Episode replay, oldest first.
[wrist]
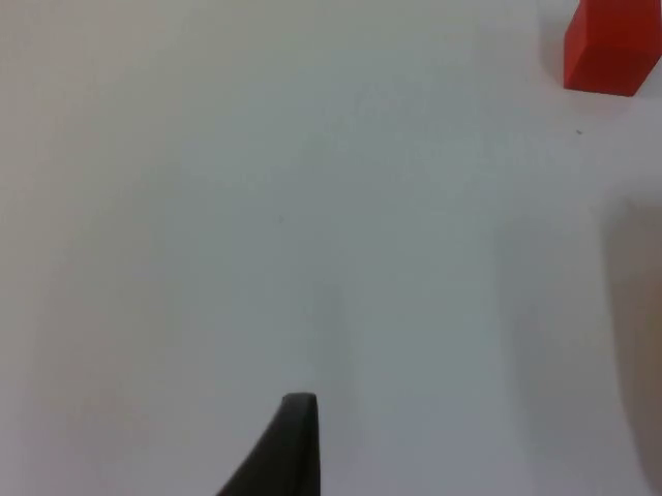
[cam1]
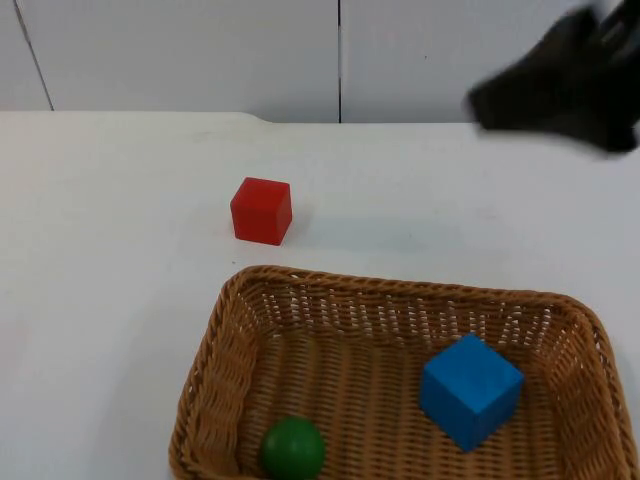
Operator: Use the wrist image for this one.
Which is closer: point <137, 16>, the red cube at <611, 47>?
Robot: red cube at <611, 47>
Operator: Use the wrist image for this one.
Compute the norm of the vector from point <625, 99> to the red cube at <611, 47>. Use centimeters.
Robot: 5.3
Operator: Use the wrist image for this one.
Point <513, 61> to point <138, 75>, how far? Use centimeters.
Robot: 27.4
